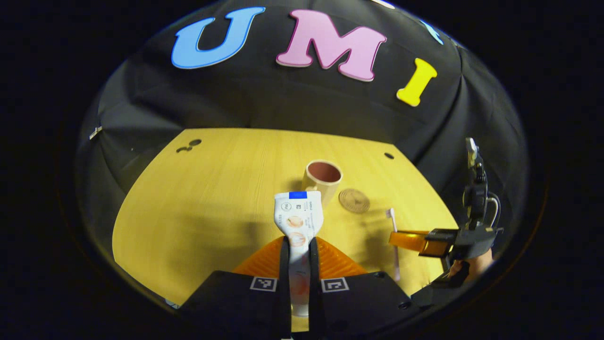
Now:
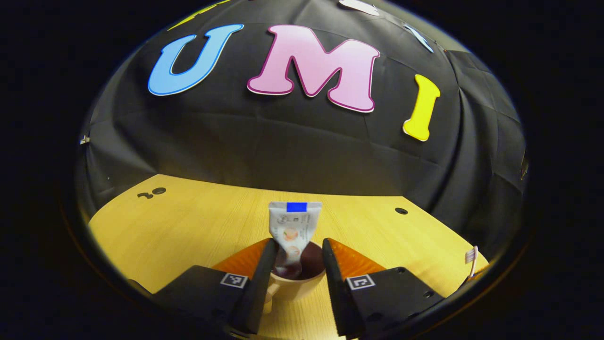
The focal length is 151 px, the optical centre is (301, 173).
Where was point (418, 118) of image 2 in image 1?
[411, 89]
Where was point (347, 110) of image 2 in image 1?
[352, 79]
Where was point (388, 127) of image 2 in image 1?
[384, 92]
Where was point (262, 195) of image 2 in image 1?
[283, 135]
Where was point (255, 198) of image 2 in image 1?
[278, 138]
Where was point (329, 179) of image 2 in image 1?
[334, 126]
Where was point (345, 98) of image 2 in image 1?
[352, 71]
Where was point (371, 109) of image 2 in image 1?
[371, 79]
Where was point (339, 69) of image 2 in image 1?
[349, 49]
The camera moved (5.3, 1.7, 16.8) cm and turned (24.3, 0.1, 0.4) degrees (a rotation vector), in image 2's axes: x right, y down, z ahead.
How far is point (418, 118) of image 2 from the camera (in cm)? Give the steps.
Same point in image 1: (411, 89)
Lens distortion: too large to triangulate
Estimated depth ≈ 39.0 cm
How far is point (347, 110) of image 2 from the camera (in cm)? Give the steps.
Same point in image 1: (352, 79)
Lens distortion: too large to triangulate
Estimated depth ≈ 37.6 cm
